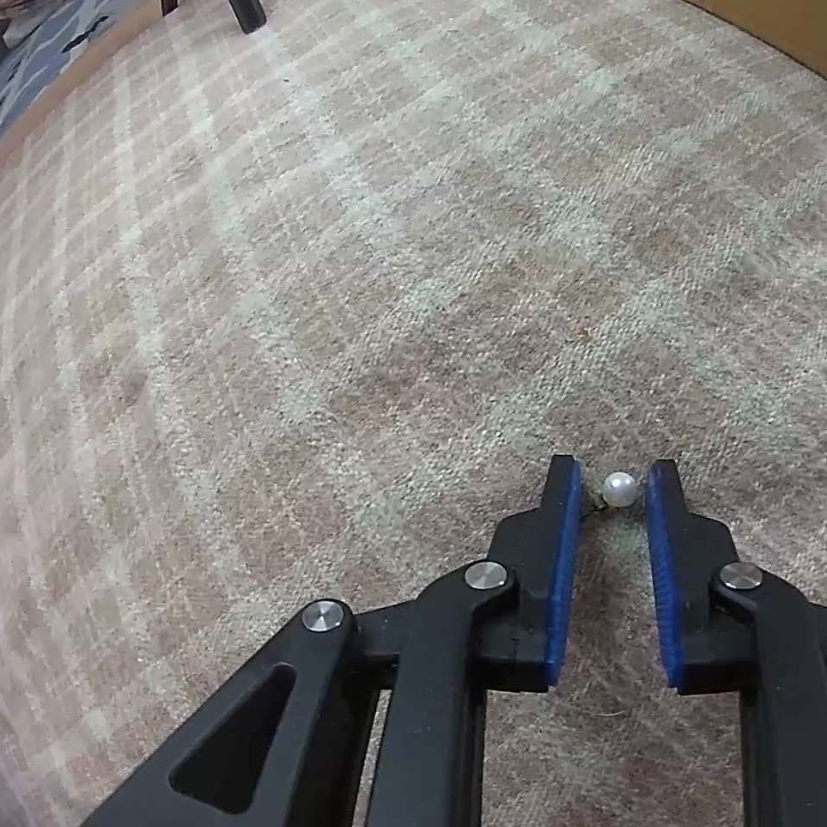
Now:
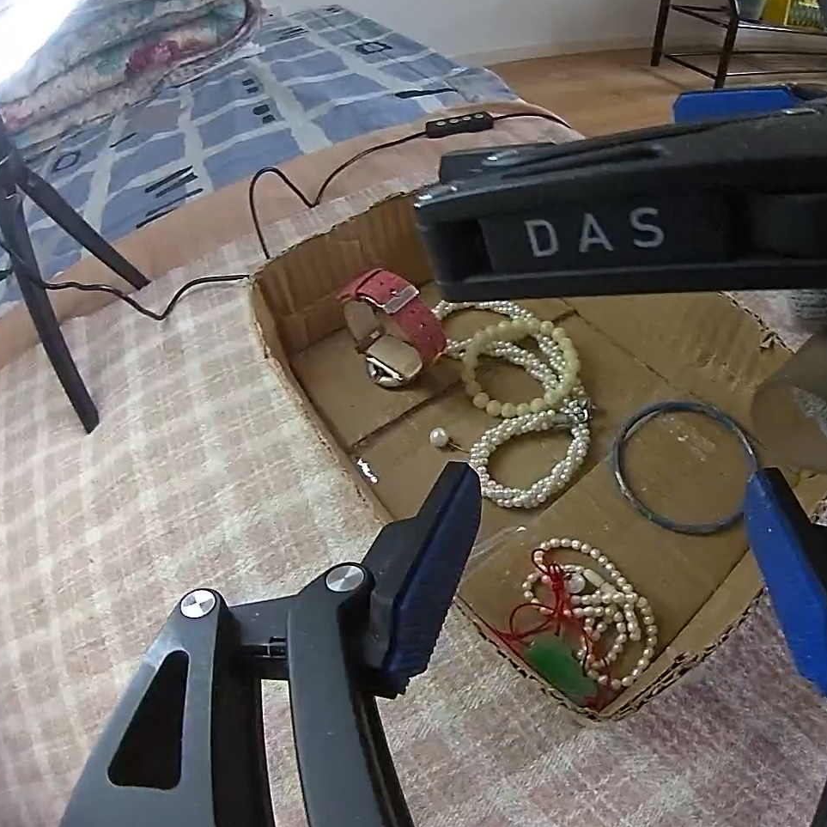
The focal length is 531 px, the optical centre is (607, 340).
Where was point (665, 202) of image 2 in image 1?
moved
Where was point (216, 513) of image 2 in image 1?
[467, 4]
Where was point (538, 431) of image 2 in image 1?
out of view
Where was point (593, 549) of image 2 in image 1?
out of view
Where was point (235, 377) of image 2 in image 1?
out of view
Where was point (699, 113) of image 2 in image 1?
out of view
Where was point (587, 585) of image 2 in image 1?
out of view
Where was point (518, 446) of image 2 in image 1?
out of view
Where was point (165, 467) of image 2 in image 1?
out of view
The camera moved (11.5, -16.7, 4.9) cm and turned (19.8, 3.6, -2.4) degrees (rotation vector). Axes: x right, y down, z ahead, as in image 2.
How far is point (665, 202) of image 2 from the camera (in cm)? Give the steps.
Match in image 1: it moved, so can't triangulate
Depth: about 6.7 cm
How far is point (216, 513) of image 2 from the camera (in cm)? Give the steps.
Match in image 1: (467, 4)
Lens distortion: too large to triangulate
Depth: about 19.5 cm
